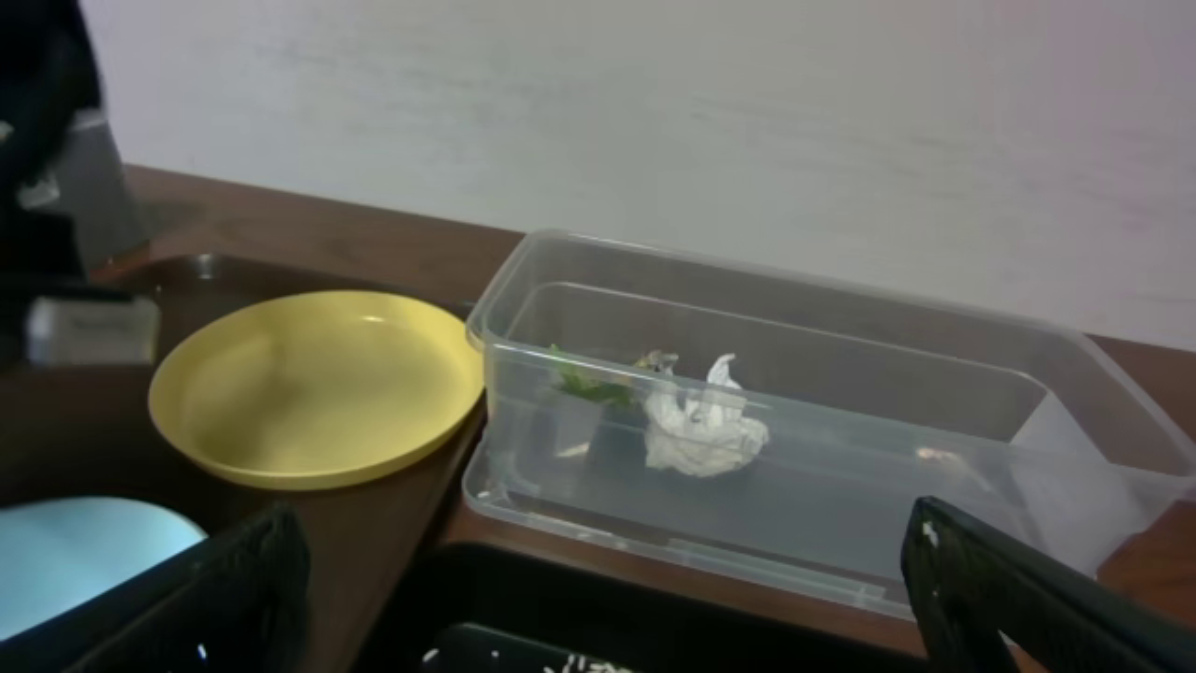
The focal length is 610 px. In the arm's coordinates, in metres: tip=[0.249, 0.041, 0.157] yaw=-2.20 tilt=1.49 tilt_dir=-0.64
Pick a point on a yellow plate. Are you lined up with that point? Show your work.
Yellow plate: pixel (322, 386)
Where the gripper would land if it went straight down: below the image
Error right in the image ≈ -0.156 m
Error up in the image ≈ 0.243 m
Image right, in the arm's axes = (cos(yaw), sin(yaw)) = (cos(-2.20), sin(-2.20)) = (-0.589, -0.808)
Image up, in the arm's axes = (-sin(yaw), cos(yaw)) = (0.808, -0.589)
Move = error right * image right + error up * image up = -0.156 * (-0.589, -0.808) + 0.243 * (0.808, -0.589) = (0.288, -0.017) m
Target = tip + move = (0.249, 0.041) + (0.288, -0.017) = (0.537, 0.024) m
Length of the move = sqrt(0.288^2 + (-0.017)^2) = 0.289 m
Lined up (within 0.02 m)? 0.289 >= 0.02, so no
